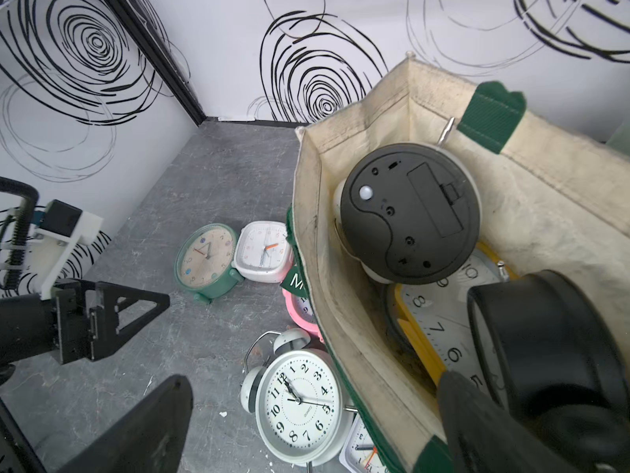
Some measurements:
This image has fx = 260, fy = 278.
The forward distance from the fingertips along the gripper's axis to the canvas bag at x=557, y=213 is 10.5 cm.
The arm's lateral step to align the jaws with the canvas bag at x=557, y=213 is 16.4 cm right.
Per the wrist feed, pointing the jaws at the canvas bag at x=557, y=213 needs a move up.
